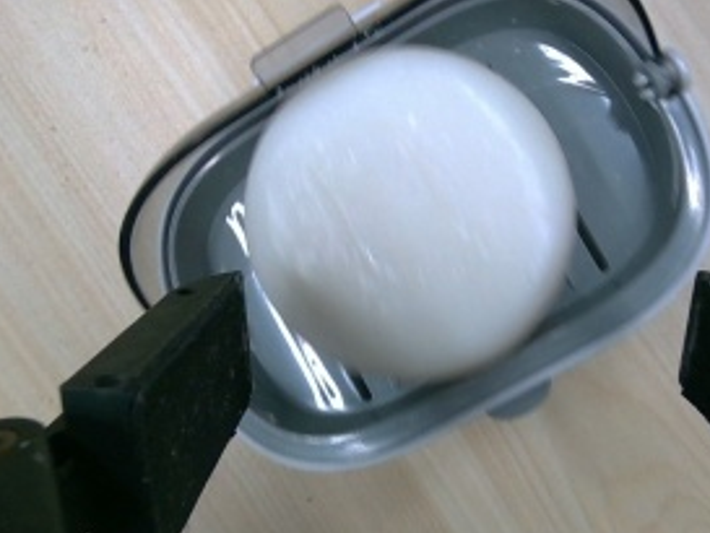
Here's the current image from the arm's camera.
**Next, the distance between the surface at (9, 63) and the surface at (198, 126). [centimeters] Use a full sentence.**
The surface at (9, 63) and the surface at (198, 126) sit about 6.1 cm from each other.

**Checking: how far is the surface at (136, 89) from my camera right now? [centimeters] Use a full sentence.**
The surface at (136, 89) is at a depth of 17.8 cm.

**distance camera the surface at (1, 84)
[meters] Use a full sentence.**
The range from the camera to the surface at (1, 84) is 0.184 m.

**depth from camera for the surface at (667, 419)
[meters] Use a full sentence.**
The surface at (667, 419) sits 0.169 m from the camera.

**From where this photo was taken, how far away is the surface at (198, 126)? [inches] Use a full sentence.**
The distance between the lens and the surface at (198, 126) is 7.0 in.

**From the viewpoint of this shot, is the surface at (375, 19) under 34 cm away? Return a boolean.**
True

